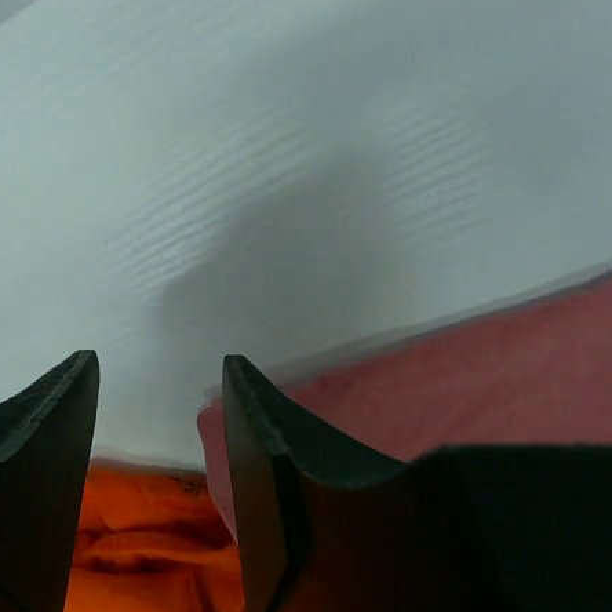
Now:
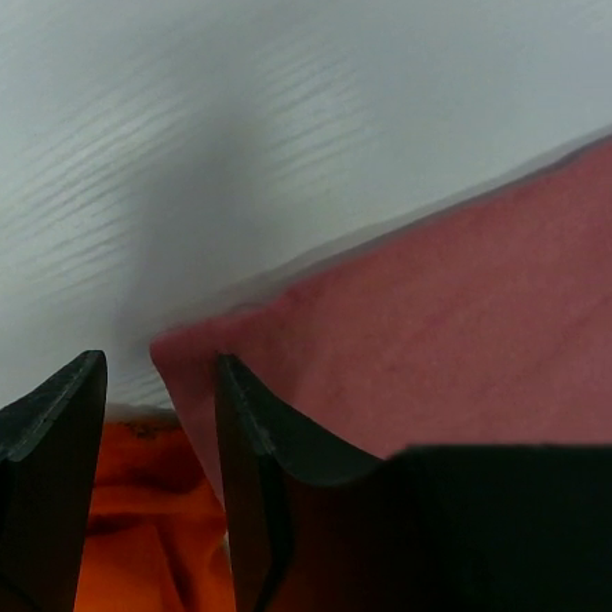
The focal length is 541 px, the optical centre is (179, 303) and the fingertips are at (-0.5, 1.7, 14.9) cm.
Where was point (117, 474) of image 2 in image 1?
[164, 522]
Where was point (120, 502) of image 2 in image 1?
[162, 547]
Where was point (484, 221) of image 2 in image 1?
[509, 332]
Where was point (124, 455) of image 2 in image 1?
[171, 506]
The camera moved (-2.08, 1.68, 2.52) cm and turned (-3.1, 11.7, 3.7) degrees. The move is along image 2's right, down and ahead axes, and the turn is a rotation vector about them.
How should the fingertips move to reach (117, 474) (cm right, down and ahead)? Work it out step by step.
Match in image 1: (164, 522)
Lens distortion: small
With the camera's turn undone = (164, 522) rotated by (3.1, -11.7, -3.7) degrees = (66, 497)
Disparity in x = 66 - 117 = -51 px
Pixels from centre = 66 - 179 = -113 px
Depth = (focal length * move right - pixels from centre * move ahead) / disparity = (541 * (-2.08) - (-113) * 2.52) / (-51) = (-1125.28 - (-284.76)) / (-51) = -840.52 / (-51) = 16.5 cm
Right of the camera = (x - centre x) * depth / focal length = (117 - 179) * 16.5 / 541 = -1.9 cm
Down from the camera = (y - centre y) * depth / focal length = (474 - 303) * 16.5 / 541 = 5.2 cm
Offset = (right, down, depth) - fingertips = (-1.9, 5.2, 16.5) - (-0.5, 1.7, 14.9) = (-1.4, 3.5, 1.6) cm
Between the fingers? no
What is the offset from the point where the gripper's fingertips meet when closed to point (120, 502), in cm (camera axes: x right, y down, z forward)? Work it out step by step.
Match in image 1: (162, 547)
Lens distortion: small
With the camera's turn undone = (162, 547) rotated by (3.1, -11.7, -3.7) degrees = (66, 522)
Disparity in x = 66 - 120 = -54 px
Pixels from centre = 66 - 179 = -113 px
Depth = (focal length * move right - pixels from centre * move ahead) / disparity = (541 * (-2.08) - (-113) * 2.52) / (-54) = (-1125.28 - (-284.76)) / (-54) = -840.52 / (-54) = 15.6 cm
Right of the camera = (x - centre x) * depth / focal length = (120 - 179) * 15.6 / 541 = -1.7 cm
Down from the camera = (y - centre y) * depth / focal length = (502 - 303) * 15.6 / 541 = 5.7 cm
Offset = (right, down, depth) - fingertips = (-1.7, 5.7, 15.6) - (-0.5, 1.7, 14.9) = (-1.2, 4.0, 0.7) cm
Between the fingers? no
